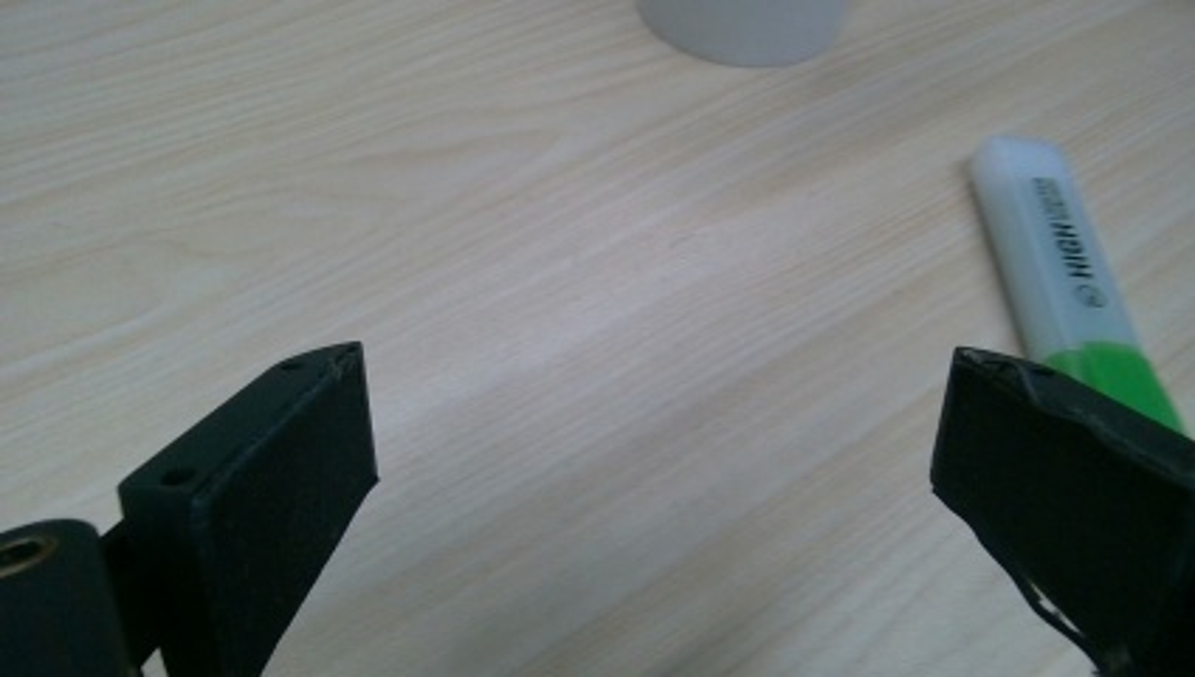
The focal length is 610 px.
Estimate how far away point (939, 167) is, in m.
0.203
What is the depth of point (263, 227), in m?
0.179
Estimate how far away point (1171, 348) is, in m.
0.167
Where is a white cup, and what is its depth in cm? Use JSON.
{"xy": [731, 32], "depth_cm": 21.8}
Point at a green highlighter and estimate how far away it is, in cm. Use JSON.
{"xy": [1061, 283], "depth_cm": 16.1}
